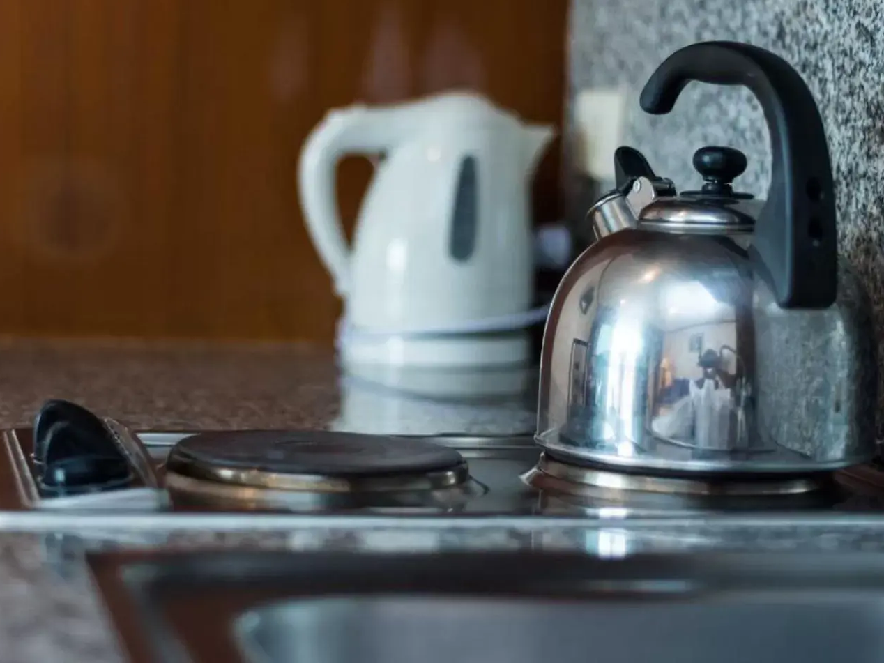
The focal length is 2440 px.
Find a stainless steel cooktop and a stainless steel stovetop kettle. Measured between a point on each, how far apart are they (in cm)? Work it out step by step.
Stainless steel cooktop: at (447, 492), depth ≈ 128.3 cm
Stainless steel stovetop kettle: at (712, 303), depth ≈ 126.4 cm
Gap in the image plane ≈ 17.0 cm
Depth gap = 128.3 - 126.4 = 1.9 cm
Straight-line distance = √(gap in the image plane² + depth gap²) = √(17.0² + 1.9²) = 17.1 cm
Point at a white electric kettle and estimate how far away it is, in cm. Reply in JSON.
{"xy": [427, 215], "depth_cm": 187.1}
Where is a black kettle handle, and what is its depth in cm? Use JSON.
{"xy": [793, 164], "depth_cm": 124.2}
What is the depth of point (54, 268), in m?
2.01
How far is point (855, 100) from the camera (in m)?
1.45
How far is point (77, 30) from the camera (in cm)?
200.2
